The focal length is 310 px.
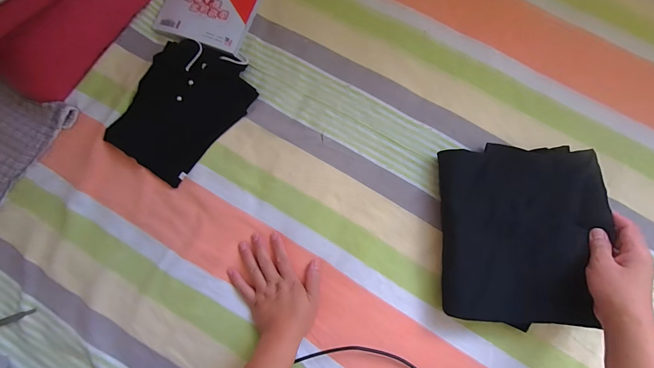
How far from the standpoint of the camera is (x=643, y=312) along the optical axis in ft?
1.166

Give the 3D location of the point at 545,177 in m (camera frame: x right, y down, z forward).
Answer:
(0.327, -0.010, 0.464)

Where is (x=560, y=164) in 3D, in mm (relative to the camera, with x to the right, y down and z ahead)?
(350, -29, 464)

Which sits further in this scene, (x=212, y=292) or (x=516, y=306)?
(x=212, y=292)

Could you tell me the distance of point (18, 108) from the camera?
55.0cm

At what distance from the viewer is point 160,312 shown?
490 millimetres

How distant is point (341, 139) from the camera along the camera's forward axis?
531 millimetres

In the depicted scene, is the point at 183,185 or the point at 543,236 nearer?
the point at 543,236

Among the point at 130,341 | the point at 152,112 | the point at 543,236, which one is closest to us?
the point at 543,236

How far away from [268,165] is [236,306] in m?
0.231

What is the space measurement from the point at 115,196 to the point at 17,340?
26.6 centimetres

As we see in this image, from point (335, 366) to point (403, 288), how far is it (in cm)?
15.6

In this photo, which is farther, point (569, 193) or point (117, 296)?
point (117, 296)

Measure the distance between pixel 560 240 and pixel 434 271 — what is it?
0.175 meters

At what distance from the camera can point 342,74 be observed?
555mm

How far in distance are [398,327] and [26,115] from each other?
74.7 cm

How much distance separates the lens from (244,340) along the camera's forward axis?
19.36 inches

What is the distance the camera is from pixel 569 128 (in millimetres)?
514

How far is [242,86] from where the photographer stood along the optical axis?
547mm

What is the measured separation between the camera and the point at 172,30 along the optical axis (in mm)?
571

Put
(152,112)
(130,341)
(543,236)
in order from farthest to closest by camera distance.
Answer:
(152,112)
(130,341)
(543,236)

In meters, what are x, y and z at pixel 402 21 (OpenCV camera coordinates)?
(0.134, -0.289, 0.552)

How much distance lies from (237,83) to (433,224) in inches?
16.12
